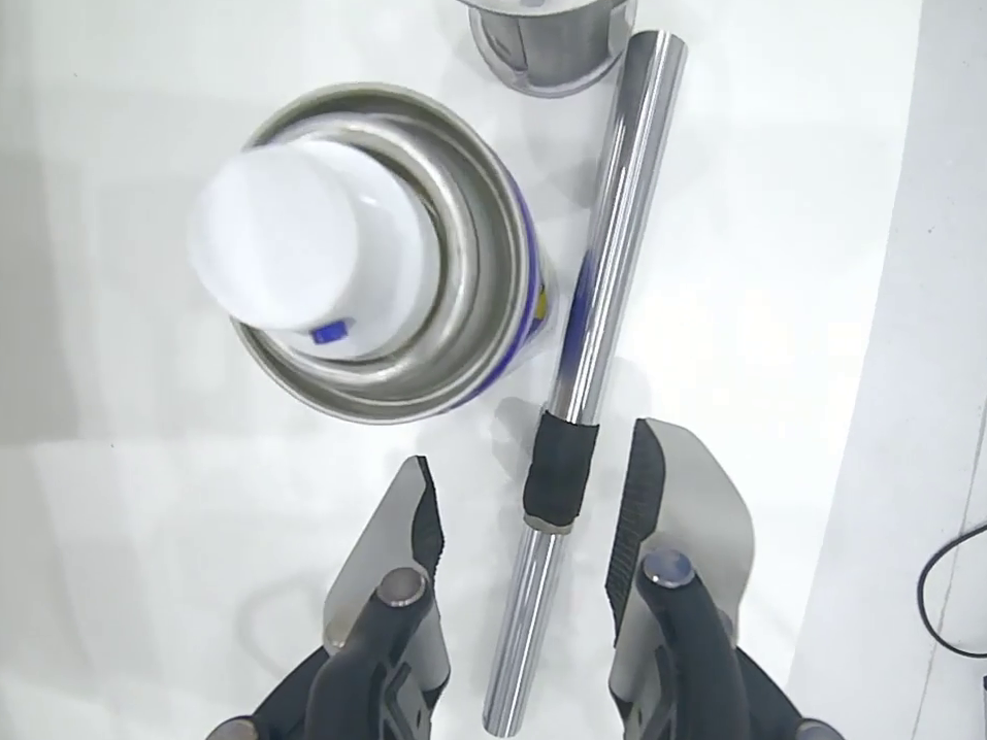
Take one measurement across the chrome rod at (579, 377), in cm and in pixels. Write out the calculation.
Real size ≈ 22.8 cm
Endpoints: (496, 735), (660, 32)
Size in the image = √((660 - 496)² + (735 - 32)²) = 722 px
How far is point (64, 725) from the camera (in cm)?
23.6
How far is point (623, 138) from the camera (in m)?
0.130
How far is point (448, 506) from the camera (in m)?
0.183
